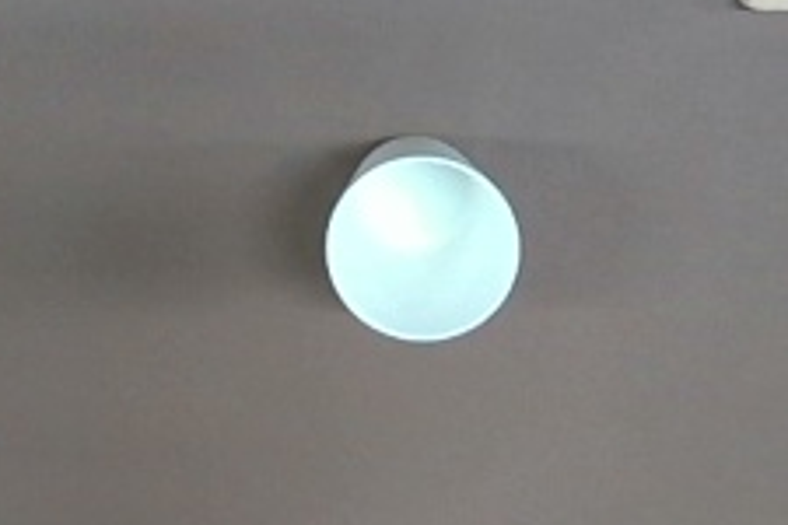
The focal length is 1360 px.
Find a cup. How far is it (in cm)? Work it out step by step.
Position in the image: (425, 243)
Opposite edges: (355, 179), (488, 313)
Span in pixels = √((488 - 355)² + (313 - 179)²) = 189 px
True span ≈ 7.5 cm
Depth = focal length × true span / span in pixels = 1360 × 7.5 / 189 = 54.0 cm
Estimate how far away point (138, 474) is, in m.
0.64
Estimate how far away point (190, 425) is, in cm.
63.4
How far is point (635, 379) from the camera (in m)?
0.63
